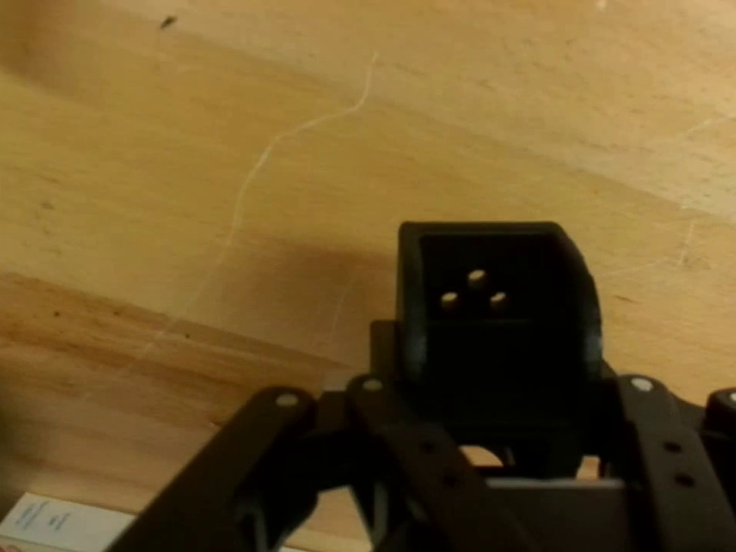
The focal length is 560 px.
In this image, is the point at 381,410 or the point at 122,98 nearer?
the point at 381,410

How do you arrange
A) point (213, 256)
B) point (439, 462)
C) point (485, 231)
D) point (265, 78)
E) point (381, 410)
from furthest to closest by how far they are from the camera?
point (213, 256), point (265, 78), point (485, 231), point (381, 410), point (439, 462)

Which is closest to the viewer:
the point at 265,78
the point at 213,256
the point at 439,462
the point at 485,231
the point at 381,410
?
the point at 439,462

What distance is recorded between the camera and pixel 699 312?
211 millimetres

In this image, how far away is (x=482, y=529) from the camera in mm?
75

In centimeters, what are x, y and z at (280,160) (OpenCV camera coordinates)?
(-2.9, -3.9, 19.1)

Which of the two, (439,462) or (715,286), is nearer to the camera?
(439,462)

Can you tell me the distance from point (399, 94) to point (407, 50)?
0.043 ft

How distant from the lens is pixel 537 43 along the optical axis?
6.88 inches

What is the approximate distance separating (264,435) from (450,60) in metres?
0.13

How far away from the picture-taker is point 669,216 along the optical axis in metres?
0.20

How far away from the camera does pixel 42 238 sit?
20.3 cm

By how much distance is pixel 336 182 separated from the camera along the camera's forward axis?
19.3cm

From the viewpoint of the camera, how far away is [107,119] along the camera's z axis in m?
0.19

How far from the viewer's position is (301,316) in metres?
0.21

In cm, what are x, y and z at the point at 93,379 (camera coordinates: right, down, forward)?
(-11.0, 4.2, 22.6)

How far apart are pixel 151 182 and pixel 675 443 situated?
0.17m

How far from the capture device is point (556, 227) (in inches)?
5.87

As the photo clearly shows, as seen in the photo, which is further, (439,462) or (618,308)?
(618,308)

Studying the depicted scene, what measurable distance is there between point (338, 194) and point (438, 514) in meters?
0.13

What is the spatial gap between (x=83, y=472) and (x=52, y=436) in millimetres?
21

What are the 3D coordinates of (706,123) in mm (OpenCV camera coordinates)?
(111, -50, 184)

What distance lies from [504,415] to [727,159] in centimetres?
12.8
